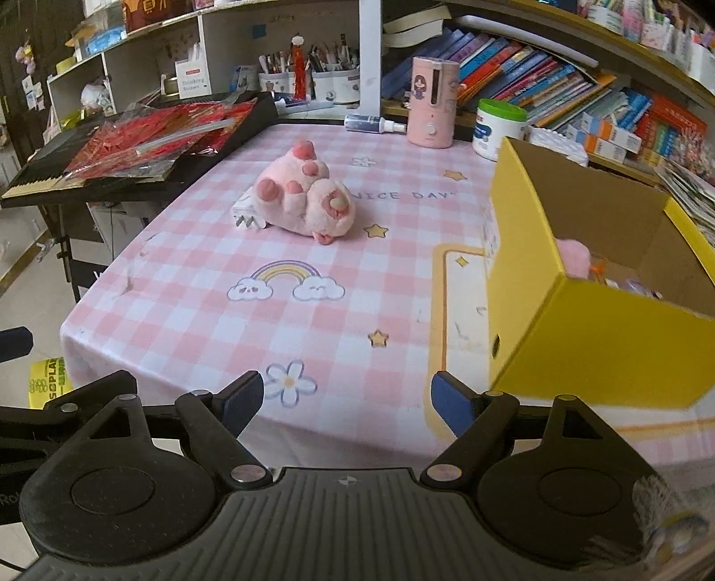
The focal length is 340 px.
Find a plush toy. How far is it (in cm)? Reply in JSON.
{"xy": [296, 196], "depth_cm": 30.8}
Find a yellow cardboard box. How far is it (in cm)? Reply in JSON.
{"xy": [602, 343], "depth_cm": 16.0}
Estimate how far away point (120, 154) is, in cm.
45.2
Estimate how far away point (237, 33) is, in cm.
68.5
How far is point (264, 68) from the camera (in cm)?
71.9
